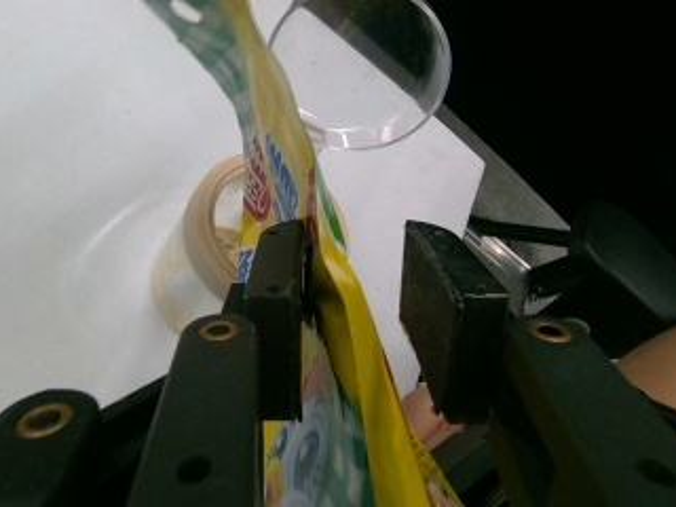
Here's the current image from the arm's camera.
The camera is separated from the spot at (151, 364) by 25.2 cm.
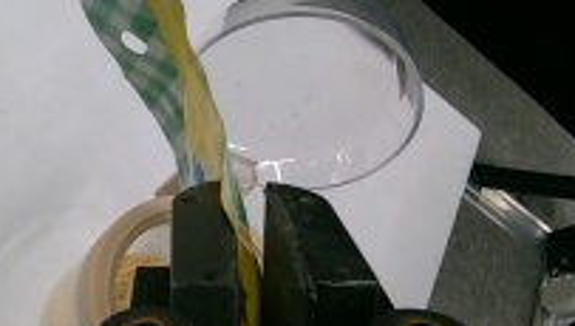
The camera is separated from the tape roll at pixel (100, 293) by 20.2 cm.
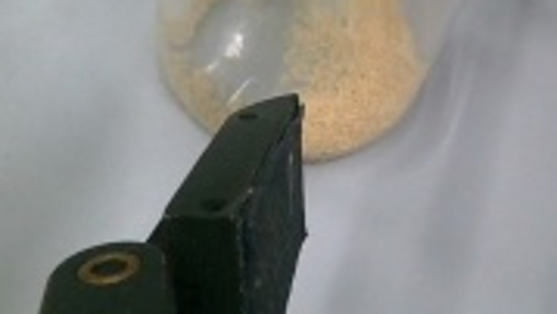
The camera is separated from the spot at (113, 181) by 18.6 cm.
